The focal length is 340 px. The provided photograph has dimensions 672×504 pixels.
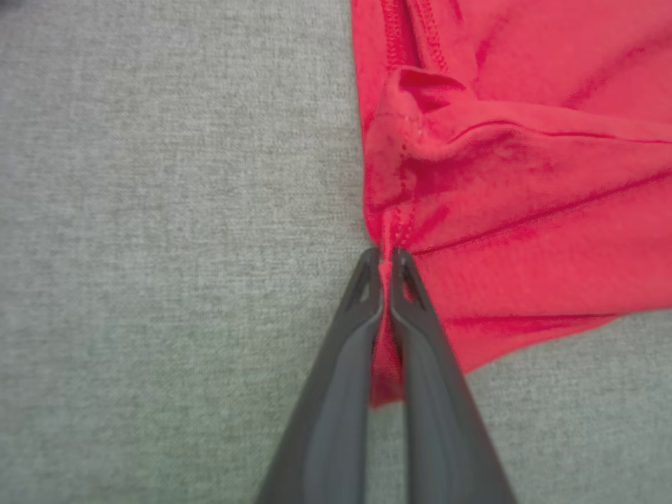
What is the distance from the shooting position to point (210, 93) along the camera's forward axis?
108 mm

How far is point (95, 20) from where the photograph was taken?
0.375 ft

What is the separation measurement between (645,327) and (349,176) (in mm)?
107

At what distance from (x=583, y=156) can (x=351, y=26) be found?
0.09 m

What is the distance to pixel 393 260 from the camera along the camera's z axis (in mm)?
90

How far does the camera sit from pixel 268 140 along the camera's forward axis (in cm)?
10.5

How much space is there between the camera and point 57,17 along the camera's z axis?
0.11 meters

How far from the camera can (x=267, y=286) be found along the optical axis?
0.10 metres

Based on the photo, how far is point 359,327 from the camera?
0.07 m

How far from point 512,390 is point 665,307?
0.06 metres

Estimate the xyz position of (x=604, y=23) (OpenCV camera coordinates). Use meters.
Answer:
(0.106, -0.091, 0.118)

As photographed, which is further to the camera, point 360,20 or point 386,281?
point 360,20

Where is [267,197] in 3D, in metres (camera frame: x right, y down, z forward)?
(-0.020, -0.016, 0.102)

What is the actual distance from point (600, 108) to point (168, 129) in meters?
0.15

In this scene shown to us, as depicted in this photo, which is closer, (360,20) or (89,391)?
(89,391)

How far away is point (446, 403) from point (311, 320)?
4.5 cm

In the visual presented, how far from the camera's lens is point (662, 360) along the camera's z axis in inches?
3.82

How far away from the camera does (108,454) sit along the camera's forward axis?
89 mm

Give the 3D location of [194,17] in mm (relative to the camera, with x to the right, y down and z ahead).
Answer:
(-47, -79, 116)

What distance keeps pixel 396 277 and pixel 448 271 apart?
23mm
